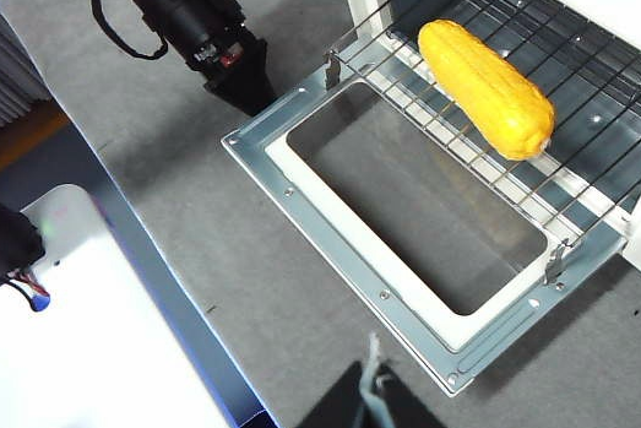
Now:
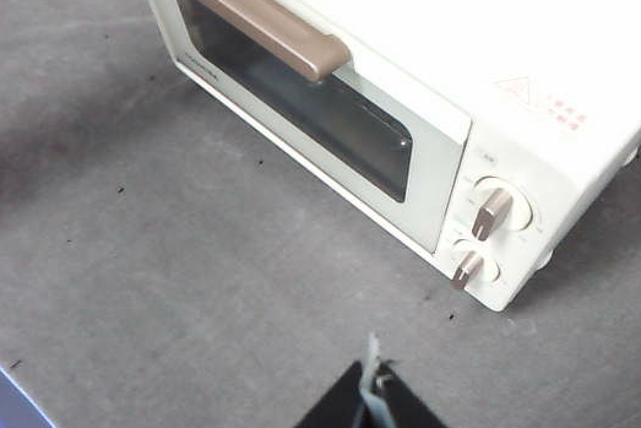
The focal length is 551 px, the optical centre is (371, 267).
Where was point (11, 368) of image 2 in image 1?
[207, 312]
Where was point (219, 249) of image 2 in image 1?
[393, 220]
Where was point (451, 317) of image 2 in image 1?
[636, 312]
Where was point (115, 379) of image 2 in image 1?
[293, 334]
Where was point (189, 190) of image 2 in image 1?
[368, 161]
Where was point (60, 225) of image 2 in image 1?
[254, 188]
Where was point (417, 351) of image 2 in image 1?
[593, 344]
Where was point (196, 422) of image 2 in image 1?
hidden
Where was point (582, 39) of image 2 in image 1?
out of view
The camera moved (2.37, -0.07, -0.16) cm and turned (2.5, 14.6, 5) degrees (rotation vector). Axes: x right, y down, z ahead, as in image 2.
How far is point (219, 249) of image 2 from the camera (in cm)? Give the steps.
In image 1: (393, 220)
Lens distortion: small
With the camera's turn undone = (393, 220) rotated by (-2.5, -14.6, -5) degrees = (248, 248)
Parallax in x = 248 - 219 = 29 px
Pixels from centre = 248 - 371 = -123 px
Depth = (focal length * move right - pixels from centre * move ahead) / parallax = (551 * 2.37 - (-123) * (-0.16)) / 29 = (1305.87 - 19.68) / 29 = 1286.19 / 29 = 44.4 cm
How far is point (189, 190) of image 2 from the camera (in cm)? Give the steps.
In image 1: (368, 161)
Lens distortion: small
With the camera's turn undone = (368, 161) rotated by (-2.5, -14.6, -5) degrees = (216, 189)
Parallax in x = 216 - 189 = 27 px
Pixels from centre = 216 - 371 = -155 px
Depth = (focal length * move right - pixels from centre * move ahead) / parallax = (551 * 2.37 - (-155) * (-0.16)) / 27 = (1305.87 - 24.8) / 27 = 1281.07 / 27 = 47.4 cm
